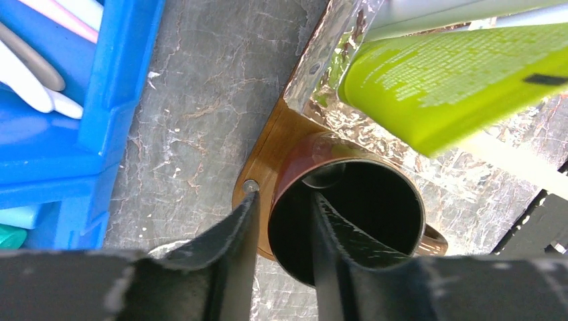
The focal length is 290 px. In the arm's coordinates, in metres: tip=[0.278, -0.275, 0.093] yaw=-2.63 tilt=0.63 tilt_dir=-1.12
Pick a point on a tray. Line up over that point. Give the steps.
Tray: at (264, 150)
Where the gripper would land: (282, 167)
Error right in the picture ≈ -0.012 m
Error up in the picture ≈ 0.012 m
Picture right, in the arm's axes = (cos(yaw), sin(yaw)) = (cos(-2.63), sin(-2.63)) = (-0.872, -0.490)
Picture up, in the arm's axes = (-sin(yaw), cos(yaw)) = (0.490, -0.872)
Move = error right × picture right + error up × picture up = -0.012 × (-0.872, -0.490) + 0.012 × (0.490, -0.872) = (0.016, -0.005) m
New position = tip + move = (0.278, -0.275) + (0.016, -0.005) = (0.294, -0.280) m
Length of the move = √(0.016² + (-0.005)²) = 0.017 m
Already lined up (within 0.02 m)? 0.017 < 0.02, so yes
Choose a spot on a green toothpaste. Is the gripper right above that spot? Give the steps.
Green toothpaste: at (455, 80)
Where the gripper would land: (282, 167)
Error right in the picture ≈ 0.035 m
Error up in the picture ≈ 0.057 m
Picture right, in the arm's axes = (cos(yaw), sin(yaw)) = (cos(-2.63), sin(-2.63)) = (-0.872, -0.490)
Picture up, in the arm's axes = (-sin(yaw), cos(yaw)) = (0.490, -0.872)
Move = error right × picture right + error up × picture up = 0.035 × (-0.872, -0.490) + 0.057 × (0.490, -0.872) = (-0.003, -0.067) m
New position = tip + move = (0.278, -0.275) + (-0.003, -0.067) = (0.275, -0.342) m
Length of the move = √((-0.003)² + (-0.067)²) = 0.067 m
Lined up (within 0.02 m)? 0.067 ≥ 0.02, so no
